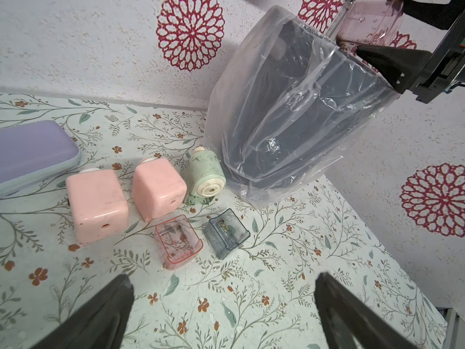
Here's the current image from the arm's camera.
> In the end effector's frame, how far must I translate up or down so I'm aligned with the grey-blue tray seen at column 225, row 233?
14.6 centimetres down
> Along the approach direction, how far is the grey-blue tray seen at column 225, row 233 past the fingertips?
Approximately 18.8 centimetres
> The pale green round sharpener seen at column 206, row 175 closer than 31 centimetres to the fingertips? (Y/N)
Y
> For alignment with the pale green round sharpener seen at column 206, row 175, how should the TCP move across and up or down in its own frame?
3.5 centimetres left, 5.1 centimetres down
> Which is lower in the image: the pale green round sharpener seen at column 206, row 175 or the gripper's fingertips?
The gripper's fingertips
